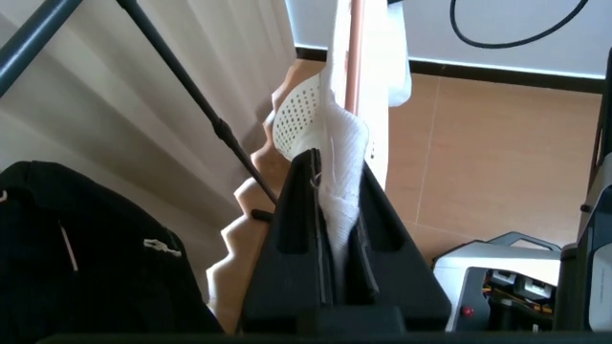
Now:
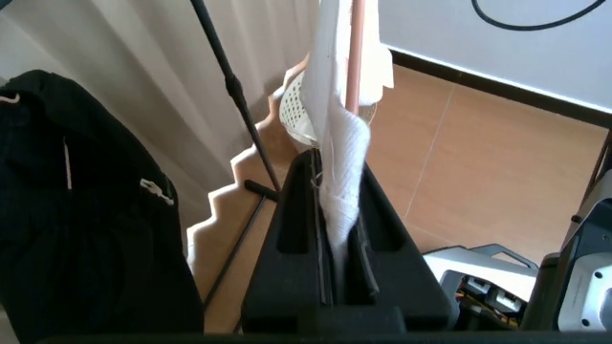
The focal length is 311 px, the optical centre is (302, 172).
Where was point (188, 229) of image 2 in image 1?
[207, 271]
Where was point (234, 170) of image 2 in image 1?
[240, 201]
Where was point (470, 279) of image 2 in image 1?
[495, 272]
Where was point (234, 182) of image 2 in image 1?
[243, 213]
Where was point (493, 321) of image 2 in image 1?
[525, 312]
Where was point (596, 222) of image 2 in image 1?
[606, 210]
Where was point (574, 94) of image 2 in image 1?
[560, 67]
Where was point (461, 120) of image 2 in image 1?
[454, 113]
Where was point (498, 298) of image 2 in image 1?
[526, 287]
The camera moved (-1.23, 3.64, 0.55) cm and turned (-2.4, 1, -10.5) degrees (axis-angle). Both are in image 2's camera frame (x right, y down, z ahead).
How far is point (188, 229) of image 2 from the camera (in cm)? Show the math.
Same point in image 1: (207, 271)
Lens distortion: small
Without the rotation = (207, 271) rotated by (2.4, -1, 10.5) degrees = (187, 238)
Shift in y = 238 − 229 = 9 px, too small to triangulate
Depth by eye ≈ 137.2 cm
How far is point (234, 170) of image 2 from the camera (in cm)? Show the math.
Same point in image 1: (240, 201)
Lens distortion: small
Without the rotation = (240, 201) rotated by (2.4, -1, 10.5) degrees = (231, 176)
Shift in y = 176 − 170 = 6 px, too small to triangulate
Depth by eye ≈ 152.4 cm
